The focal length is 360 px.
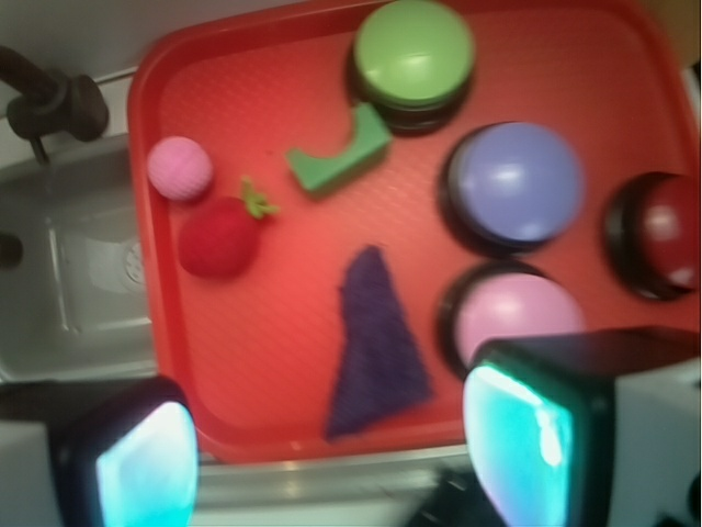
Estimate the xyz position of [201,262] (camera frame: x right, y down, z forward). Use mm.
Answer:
(-78, -4, 213)

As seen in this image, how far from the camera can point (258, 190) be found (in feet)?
0.81

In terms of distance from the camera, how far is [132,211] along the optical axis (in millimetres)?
266

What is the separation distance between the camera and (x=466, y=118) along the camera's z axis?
24.2 centimetres

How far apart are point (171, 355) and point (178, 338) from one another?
0.01 m

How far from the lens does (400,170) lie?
243mm

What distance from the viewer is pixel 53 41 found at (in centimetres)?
23.0

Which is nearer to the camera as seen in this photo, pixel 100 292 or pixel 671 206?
pixel 671 206

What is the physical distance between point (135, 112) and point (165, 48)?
5.1 centimetres

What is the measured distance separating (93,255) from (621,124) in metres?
0.40

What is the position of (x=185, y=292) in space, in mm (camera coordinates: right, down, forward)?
(-103, 16, 250)

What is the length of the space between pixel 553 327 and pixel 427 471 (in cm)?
12.3

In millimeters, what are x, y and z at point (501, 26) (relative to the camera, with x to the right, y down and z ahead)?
(121, -173, 245)

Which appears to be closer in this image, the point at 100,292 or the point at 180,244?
the point at 180,244

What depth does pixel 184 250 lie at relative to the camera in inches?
8.52

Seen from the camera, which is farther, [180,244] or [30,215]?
[30,215]

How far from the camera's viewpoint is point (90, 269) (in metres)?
0.27

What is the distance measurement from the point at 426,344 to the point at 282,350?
0.10 m

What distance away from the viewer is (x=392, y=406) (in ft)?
0.76

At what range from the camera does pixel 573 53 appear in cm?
24.1

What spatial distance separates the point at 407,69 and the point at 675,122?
0.671 feet
